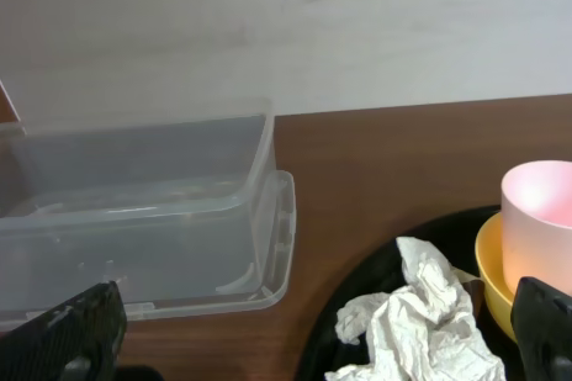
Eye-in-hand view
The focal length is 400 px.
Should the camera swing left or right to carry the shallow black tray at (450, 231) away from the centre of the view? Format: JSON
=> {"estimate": "left"}
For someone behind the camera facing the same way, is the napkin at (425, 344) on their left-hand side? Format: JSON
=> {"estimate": "no"}
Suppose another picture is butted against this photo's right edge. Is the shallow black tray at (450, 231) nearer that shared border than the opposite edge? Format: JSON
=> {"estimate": "yes"}
